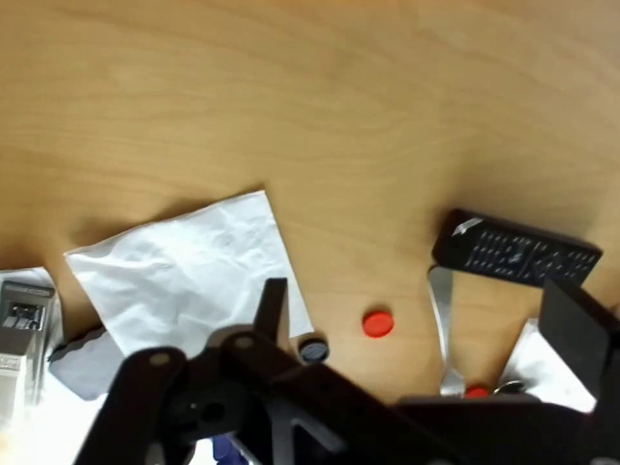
Seen from the camera, the fork at 444,329 lies at a depth of 48.0 centimetres.
The depth of the red disc at 378,324 is 46.9 centimetres.
Point 549,383 and the flat white sheet at 182,265 sit about 44.3 centimetres from each other.
